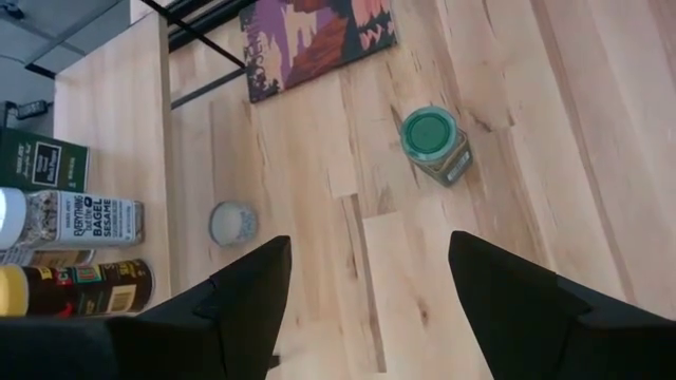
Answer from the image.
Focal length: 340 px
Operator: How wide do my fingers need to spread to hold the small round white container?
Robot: Looks like 6.6 centimeters.
